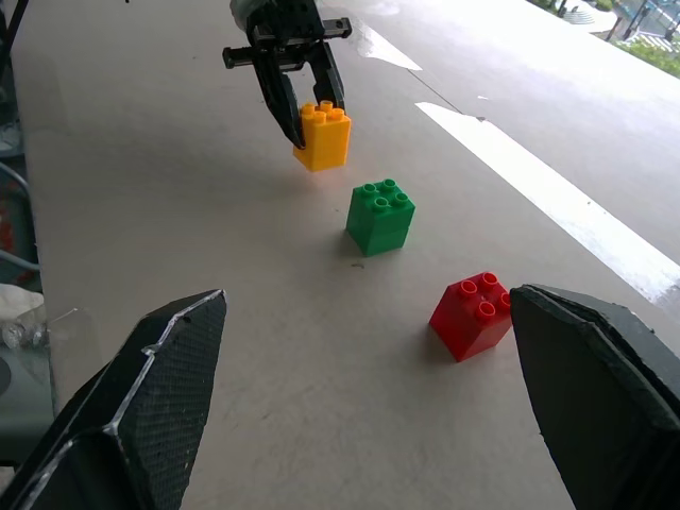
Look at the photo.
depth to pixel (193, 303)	0.087 meters
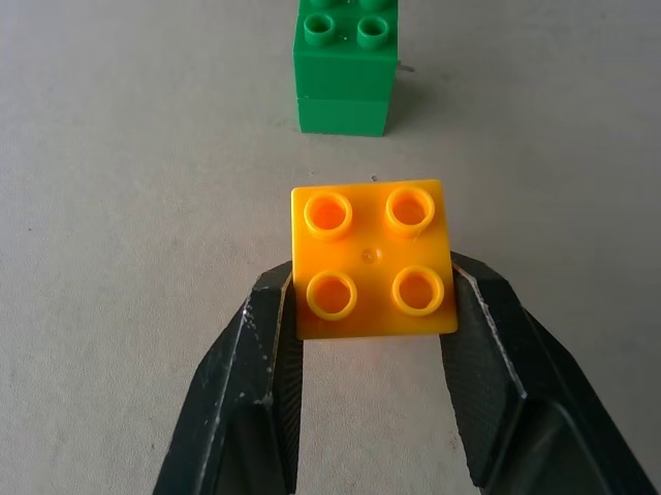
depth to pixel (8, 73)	0.156 meters
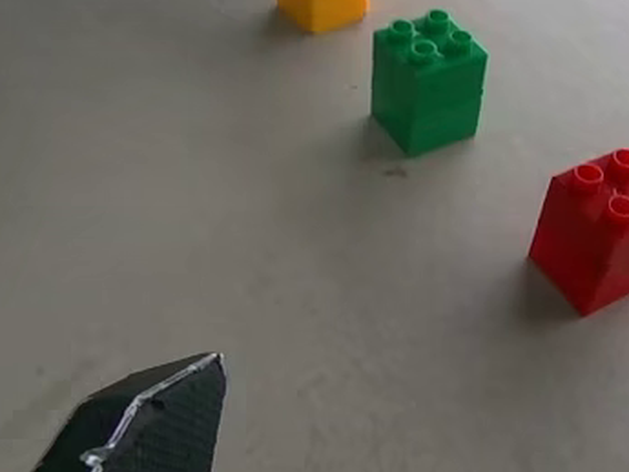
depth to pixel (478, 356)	0.208 meters
